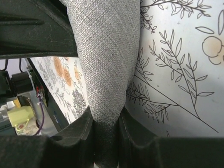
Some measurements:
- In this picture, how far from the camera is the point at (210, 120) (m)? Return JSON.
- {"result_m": 0.088}
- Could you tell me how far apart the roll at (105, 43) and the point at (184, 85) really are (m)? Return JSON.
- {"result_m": 0.050}
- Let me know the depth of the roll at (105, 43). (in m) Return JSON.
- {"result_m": 0.087}
